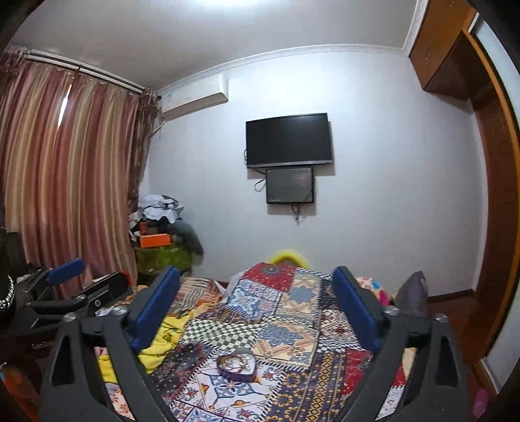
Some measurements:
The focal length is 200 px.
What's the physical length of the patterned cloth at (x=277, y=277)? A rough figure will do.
22cm.

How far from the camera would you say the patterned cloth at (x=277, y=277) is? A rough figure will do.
97cm.

